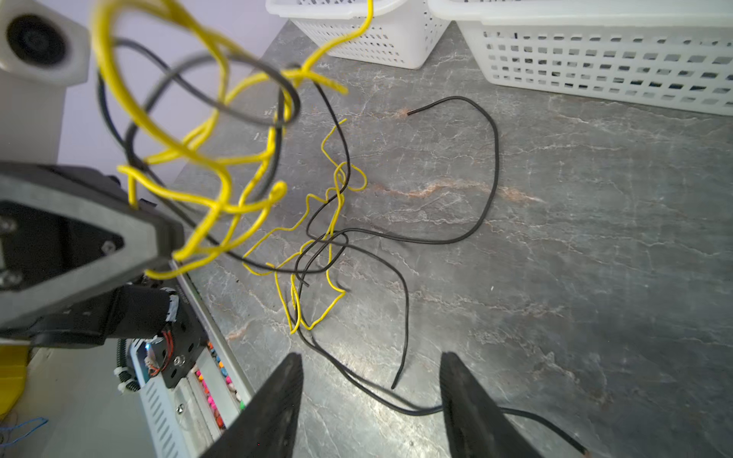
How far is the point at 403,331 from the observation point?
0.755 ft

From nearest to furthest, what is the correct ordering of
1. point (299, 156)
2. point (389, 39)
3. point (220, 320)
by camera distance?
1. point (389, 39)
2. point (220, 320)
3. point (299, 156)

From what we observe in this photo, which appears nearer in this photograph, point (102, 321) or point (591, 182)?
point (591, 182)

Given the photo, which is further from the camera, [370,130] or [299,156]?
[299,156]

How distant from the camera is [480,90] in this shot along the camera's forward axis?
0.930ft

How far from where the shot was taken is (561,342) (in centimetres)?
18.1

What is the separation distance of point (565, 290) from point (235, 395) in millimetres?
343

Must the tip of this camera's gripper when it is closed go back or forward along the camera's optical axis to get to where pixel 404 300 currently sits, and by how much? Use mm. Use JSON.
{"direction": "forward", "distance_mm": 145}

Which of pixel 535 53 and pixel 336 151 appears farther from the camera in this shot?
pixel 336 151

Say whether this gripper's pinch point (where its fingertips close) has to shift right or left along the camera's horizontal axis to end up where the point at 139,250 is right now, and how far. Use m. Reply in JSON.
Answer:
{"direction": "left", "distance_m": 0.099}

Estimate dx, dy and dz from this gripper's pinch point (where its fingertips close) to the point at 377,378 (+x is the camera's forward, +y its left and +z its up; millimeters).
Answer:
(131, -7, -80)

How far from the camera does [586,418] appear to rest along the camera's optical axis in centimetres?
16.3

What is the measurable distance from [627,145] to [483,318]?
174mm

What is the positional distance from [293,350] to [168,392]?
19.6 centimetres

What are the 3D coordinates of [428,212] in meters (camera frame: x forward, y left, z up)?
(0.259, -0.059, 0.007)

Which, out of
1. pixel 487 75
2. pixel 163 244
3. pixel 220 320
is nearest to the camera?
pixel 163 244

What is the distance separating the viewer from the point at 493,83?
0.888 feet

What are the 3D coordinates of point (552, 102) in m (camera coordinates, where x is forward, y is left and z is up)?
(0.244, -0.173, 0.105)

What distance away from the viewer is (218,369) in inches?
12.23

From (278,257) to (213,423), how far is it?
0.181 metres

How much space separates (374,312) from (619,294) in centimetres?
18.5

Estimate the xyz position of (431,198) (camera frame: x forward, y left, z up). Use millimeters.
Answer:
(264, -62, 21)

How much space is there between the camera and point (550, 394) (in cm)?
17.4

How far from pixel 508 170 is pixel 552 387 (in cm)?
16.4

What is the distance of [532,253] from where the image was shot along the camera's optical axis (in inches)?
8.18

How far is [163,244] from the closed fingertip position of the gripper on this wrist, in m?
0.100

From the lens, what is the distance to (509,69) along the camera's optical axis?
236mm
